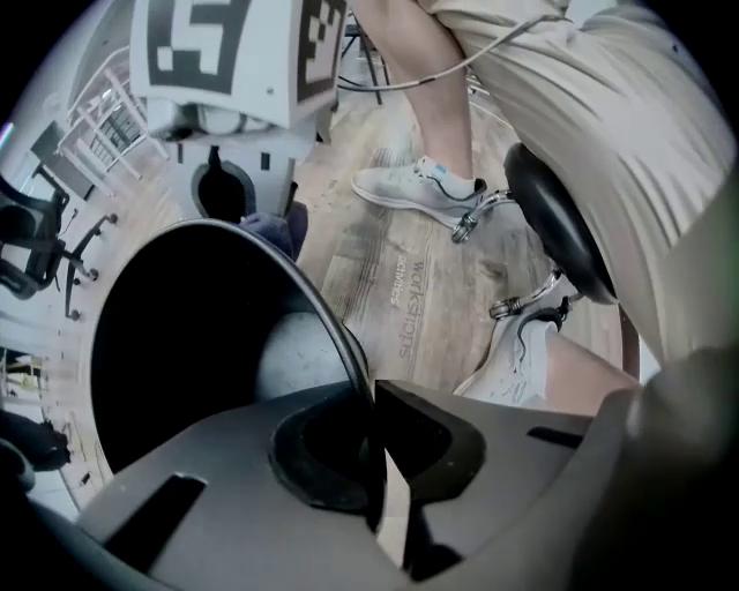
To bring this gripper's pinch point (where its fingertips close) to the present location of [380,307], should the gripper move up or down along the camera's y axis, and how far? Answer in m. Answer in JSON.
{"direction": "up", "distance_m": 0.030}

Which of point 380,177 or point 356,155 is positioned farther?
point 356,155

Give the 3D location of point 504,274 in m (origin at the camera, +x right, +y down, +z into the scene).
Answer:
(0.317, -0.050, 0.355)

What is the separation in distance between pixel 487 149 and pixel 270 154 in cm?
95.3

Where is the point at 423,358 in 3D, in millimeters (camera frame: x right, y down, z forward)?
(93, 113, 294)

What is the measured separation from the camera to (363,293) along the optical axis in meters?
0.325

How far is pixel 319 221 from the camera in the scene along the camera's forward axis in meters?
0.371

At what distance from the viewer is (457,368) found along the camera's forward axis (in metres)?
0.290

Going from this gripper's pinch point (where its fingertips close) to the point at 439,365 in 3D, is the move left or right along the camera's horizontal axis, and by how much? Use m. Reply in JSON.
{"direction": "right", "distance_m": 0.116}

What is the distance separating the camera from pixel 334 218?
1.228 feet

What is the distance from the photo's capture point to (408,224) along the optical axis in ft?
1.244

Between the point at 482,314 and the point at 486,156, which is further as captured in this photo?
the point at 486,156

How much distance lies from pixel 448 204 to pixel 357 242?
210 millimetres

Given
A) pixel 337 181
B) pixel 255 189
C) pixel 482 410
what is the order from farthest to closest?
pixel 337 181, pixel 255 189, pixel 482 410

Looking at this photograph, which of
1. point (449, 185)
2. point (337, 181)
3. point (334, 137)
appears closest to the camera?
point (449, 185)

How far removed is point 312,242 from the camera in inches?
13.88

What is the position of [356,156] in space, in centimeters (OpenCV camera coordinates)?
(-4.4, -42.7, 45.2)

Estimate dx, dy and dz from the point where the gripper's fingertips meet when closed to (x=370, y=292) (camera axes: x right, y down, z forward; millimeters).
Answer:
(-9, -58, 216)

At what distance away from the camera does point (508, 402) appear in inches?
7.54

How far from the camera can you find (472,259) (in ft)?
1.187

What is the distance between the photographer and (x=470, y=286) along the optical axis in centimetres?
34.0

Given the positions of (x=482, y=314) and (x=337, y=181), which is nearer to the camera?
(x=482, y=314)

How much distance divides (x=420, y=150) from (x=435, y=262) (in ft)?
1.473

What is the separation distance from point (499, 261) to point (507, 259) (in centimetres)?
3.2

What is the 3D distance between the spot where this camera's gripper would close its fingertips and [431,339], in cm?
22.2

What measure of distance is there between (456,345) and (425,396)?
26.4cm

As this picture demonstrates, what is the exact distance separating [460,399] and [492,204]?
373 mm
